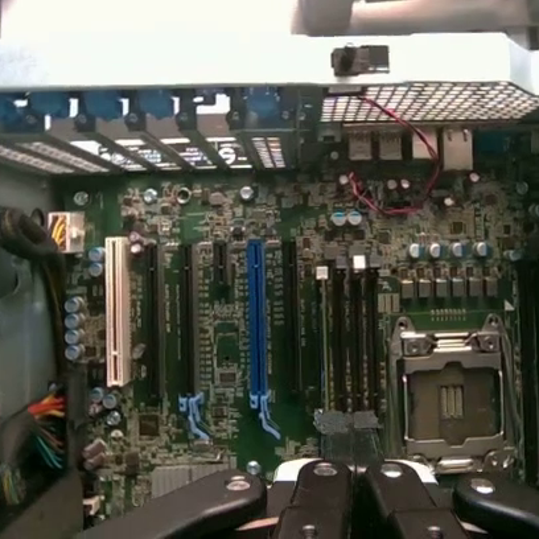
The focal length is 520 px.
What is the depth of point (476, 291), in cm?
31.7
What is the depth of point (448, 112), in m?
0.275
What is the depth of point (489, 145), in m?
0.320
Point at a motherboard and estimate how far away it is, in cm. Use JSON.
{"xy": [251, 311], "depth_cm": 30.7}
